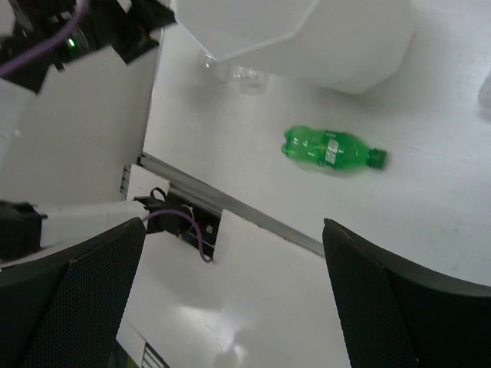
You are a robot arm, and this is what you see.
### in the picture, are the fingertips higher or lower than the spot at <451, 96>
Lower.

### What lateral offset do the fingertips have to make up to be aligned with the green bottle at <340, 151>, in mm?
Right by 148 millimeters.

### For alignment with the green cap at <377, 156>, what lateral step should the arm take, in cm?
Right by 20.2 centimeters.

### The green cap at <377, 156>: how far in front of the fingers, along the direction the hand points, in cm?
23.9 centimeters.

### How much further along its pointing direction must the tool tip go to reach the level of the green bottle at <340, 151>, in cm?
25.0 centimeters.

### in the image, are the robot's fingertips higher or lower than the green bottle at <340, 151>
Lower.

